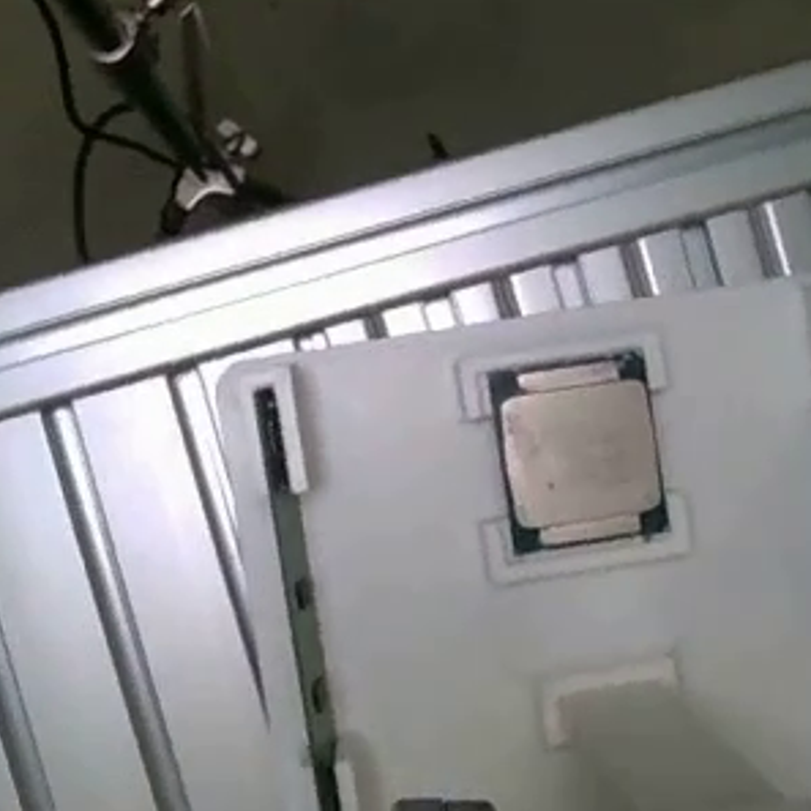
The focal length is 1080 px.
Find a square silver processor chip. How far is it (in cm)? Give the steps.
Location: (577, 419)
Endpoints: (566, 364), (592, 540)
Apparent size = sqrt((592 - 566)^2 + (540 - 364)^2) = 178 px
True size: about 5.0 cm
Depth = focal length * true size / apparent size = 1080 * 5.0 / 178 = 30.3 cm
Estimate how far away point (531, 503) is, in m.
0.304
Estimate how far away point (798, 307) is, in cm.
31.6
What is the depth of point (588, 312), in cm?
31.7
